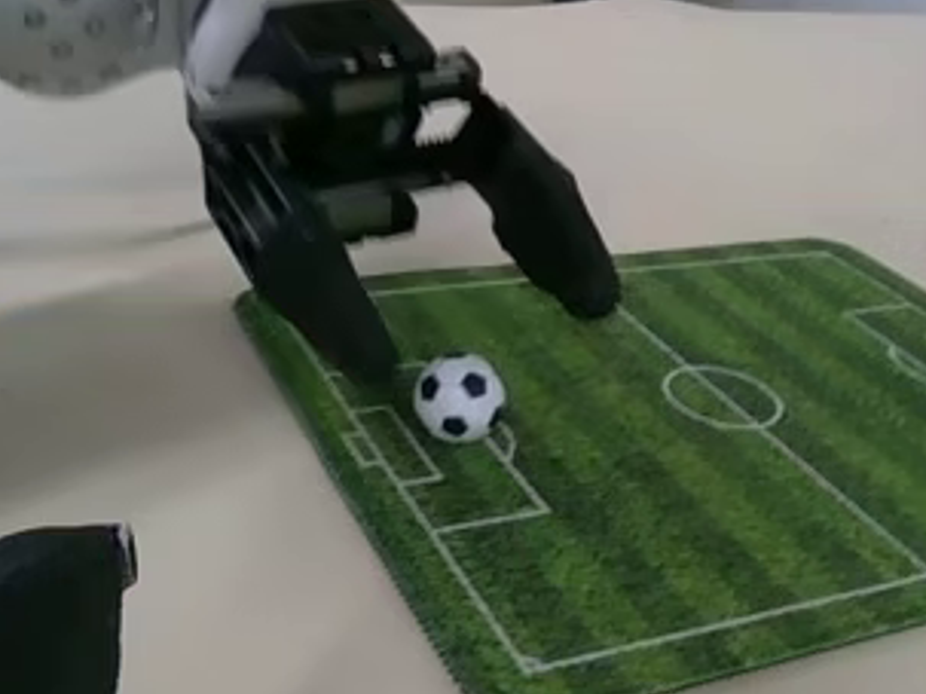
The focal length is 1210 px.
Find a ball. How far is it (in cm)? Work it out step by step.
Location: (456, 395)
Edges: (414, 398), (505, 398)
Apparent span = 505 - 414 = 91 px
True span ≈ 2.4 cm
Depth = focal length · true span / apparent span = 1210 · 2.4 / 91 = 31.9 cm
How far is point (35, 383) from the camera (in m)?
0.33
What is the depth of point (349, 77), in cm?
31.5
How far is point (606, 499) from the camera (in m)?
0.30
